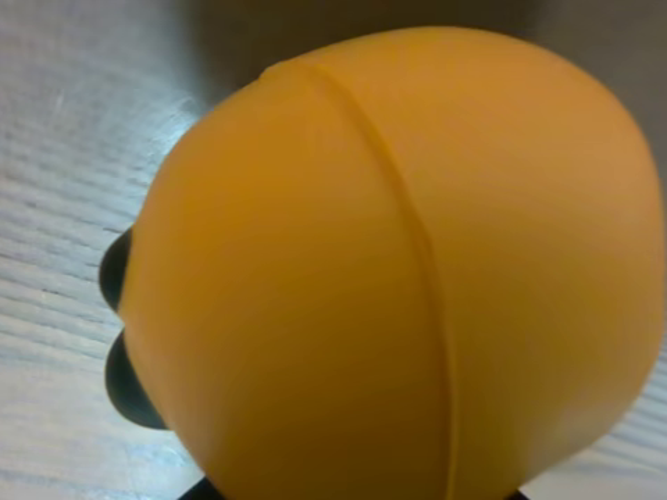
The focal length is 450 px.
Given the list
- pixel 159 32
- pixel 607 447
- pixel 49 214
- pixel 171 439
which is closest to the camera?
pixel 159 32

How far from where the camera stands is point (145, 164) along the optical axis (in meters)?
0.107

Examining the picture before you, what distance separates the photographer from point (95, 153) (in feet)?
0.344

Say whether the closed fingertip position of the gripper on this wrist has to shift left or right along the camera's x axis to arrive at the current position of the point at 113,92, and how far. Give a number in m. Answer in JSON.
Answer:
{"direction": "left", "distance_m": 0.050}

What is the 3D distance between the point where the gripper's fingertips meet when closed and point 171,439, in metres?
0.099

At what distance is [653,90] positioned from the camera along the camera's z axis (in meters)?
0.103

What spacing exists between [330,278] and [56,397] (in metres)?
0.139

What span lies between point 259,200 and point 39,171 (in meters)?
0.079

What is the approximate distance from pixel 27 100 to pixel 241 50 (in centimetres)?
4.7

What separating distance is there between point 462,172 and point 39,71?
9.1 cm

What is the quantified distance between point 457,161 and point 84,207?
0.096 metres

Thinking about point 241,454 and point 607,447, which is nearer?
point 241,454

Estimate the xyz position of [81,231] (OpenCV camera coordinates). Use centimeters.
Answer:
(-6.3, -0.5, 11.5)

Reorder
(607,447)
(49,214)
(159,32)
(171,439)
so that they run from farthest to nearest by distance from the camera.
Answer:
1. (607,447)
2. (171,439)
3. (49,214)
4. (159,32)

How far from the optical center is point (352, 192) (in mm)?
53

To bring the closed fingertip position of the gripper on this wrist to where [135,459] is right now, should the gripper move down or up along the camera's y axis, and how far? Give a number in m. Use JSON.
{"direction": "down", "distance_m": 0.044}

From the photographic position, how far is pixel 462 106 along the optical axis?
0.056 meters

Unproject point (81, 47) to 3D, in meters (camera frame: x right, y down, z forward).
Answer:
(-0.051, -0.041, 0.092)

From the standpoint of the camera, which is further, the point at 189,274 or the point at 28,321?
the point at 28,321

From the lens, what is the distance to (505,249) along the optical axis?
2.11 inches

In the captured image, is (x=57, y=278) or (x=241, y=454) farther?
(x=57, y=278)

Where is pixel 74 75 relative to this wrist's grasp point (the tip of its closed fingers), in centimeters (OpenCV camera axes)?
(-5.7, -7.0, 0.0)

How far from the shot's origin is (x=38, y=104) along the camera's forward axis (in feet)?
0.322

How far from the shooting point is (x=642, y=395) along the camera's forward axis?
6.61 inches

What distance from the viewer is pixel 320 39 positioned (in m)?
0.094

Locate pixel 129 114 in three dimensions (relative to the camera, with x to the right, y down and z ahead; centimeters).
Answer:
(-4.4, -3.0, 10.0)
